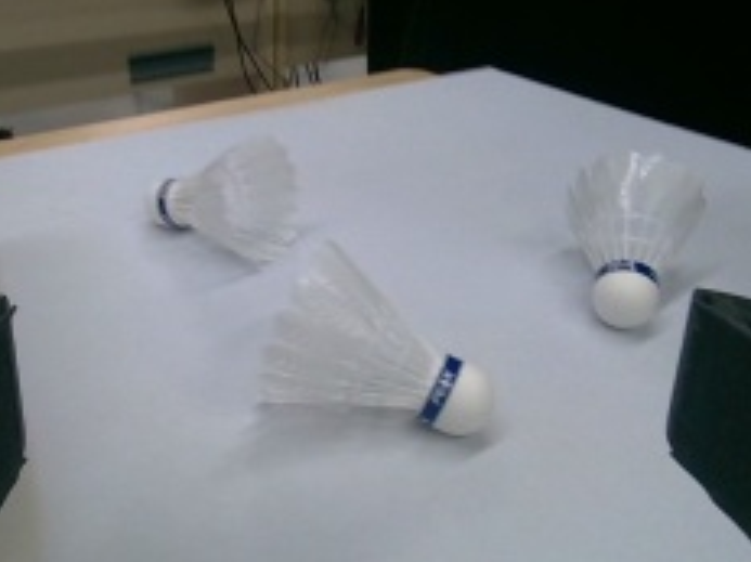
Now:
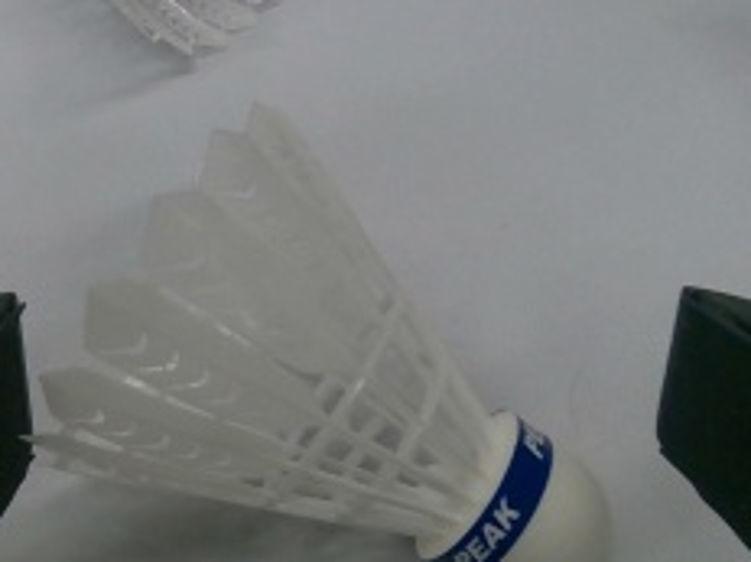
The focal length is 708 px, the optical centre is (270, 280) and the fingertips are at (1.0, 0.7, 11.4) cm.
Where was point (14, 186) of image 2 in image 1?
[182, 322]
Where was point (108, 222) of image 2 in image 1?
[236, 333]
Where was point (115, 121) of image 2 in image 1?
[225, 294]
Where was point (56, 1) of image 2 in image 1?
[176, 247]
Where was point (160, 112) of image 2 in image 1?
[248, 288]
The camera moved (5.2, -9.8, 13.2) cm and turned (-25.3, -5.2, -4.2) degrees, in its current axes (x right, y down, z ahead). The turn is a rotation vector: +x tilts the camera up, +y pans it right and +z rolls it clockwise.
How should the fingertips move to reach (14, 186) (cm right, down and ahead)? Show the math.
Match in image 1: (182, 322)
Lens distortion: small
Corrected for the turn = (182, 322) rotated by (25.3, 5.2, 4.2) degrees = (253, -9)
Disparity in x = 253 - 14 = 239 px
Pixels from centre = 253 - 270 = -17 px
Depth = (focal length * move right - pixels from centre * move ahead) / disparity = (708 * 5.2 - (-17) * 13.2) / 239 = (3681.6 - (-224.4)) / 239 = 3906 / 239 = 16.3 cm
Right of the camera = (x - centre x) * depth / focal length = (14 - 270) * 16.3 / 708 = -5.9 cm
Down from the camera = (y - centre y) * depth / focal length = (186 - 280) * 16.3 / 708 = -2.2 cm
Offset = (right, down, depth) - fingertips = (-5.9, -2.2, 16.3) - (1.0, 0.7, 11.4) = (-6.9, -2.9, 4.9) cm
If I closed now, would that point be between the fingertips? no
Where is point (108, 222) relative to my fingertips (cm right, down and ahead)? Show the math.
Match in image 1: (236, 333)
Lens distortion: small
Corrected for the turn = (236, 333) rotated by (25.3, 5.2, 4.2) degrees = (309, 8)
Disparity in y = 8 - 222 = -214 px
Pixels from centre = 8 - 280 = -272 px
Depth = (focal length * move down - pixels from centre * move ahead) / disparity = (708 * (-9.8) - (-272) * 13.2) / (-214) = (-6938.4 - (-3590.4)) / (-214) = -3348 / (-214) = 15.6 cm
Right of the camera = (x - centre x) * depth / focal length = (108 - 270) * 15.6 / 708 = -3.6 cm
Down from the camera = (y - centre y) * depth / focal length = (222 - 280) * 15.6 / 708 = -1.3 cm
Offset = (right, down, depth) - fingertips = (-3.6, -1.3, 15.6) - (1.0, 0.7, 11.4) = (-4.6, -2.0, 4.2) cm
If I closed now, would that point be between the fingertips? no
